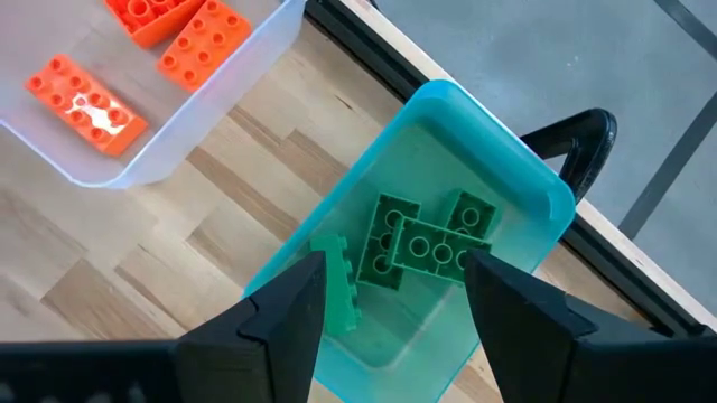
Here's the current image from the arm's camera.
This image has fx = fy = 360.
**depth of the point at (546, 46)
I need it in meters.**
1.194 metres or so.

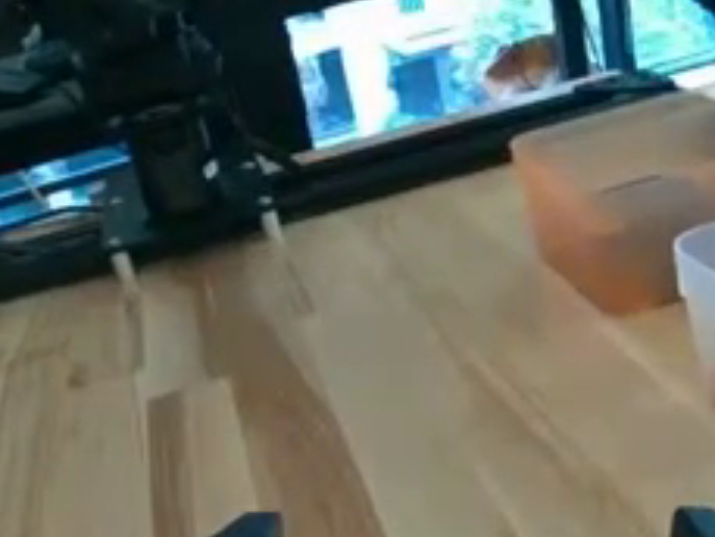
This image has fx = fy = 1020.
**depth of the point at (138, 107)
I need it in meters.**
0.692 metres or so.

